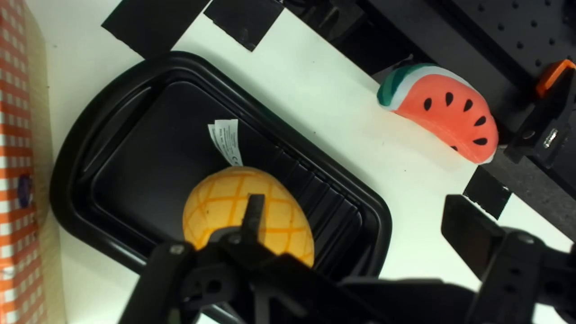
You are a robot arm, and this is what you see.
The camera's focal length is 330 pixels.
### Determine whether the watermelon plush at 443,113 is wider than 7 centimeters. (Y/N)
N

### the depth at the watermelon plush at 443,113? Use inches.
10.5 inches

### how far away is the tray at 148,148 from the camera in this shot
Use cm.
26.1 centimeters

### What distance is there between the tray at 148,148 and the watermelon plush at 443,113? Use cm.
23.8 centimeters

